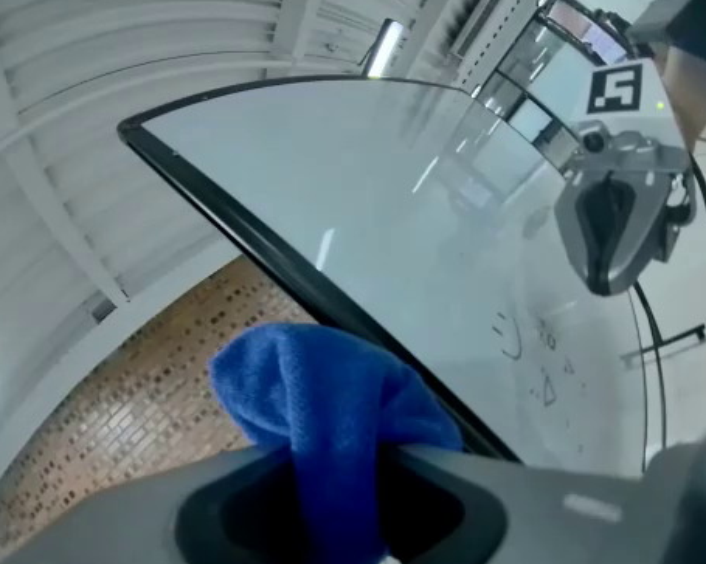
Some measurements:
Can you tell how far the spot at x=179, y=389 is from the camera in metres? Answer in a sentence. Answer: Its depth is about 1.10 meters.
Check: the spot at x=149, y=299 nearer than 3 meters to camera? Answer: Yes
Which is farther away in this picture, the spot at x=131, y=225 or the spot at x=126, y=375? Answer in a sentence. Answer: The spot at x=131, y=225 is deeper.
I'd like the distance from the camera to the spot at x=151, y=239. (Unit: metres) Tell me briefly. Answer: Close to 1.45 meters.
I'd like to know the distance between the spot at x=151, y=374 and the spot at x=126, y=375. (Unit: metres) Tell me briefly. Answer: Roughly 0.18 meters.
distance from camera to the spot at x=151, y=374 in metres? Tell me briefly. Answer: About 1.09 meters.
